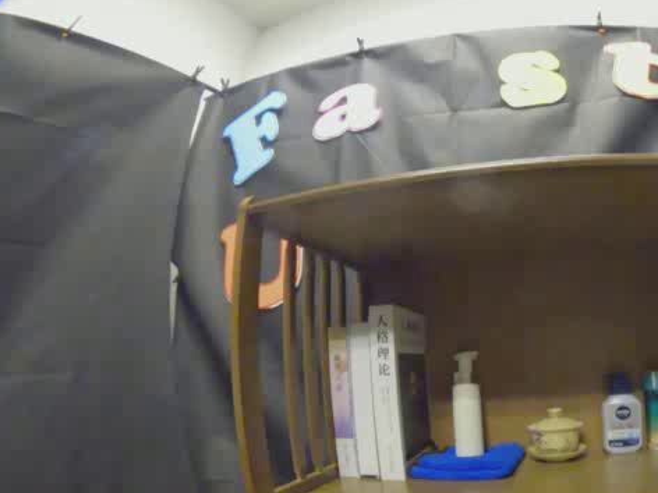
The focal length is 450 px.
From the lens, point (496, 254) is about 67.9 cm away.
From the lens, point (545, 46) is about 127.8 cm away.
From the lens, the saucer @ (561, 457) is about 49.3 cm away.
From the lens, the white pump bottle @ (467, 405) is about 60.9 cm away.
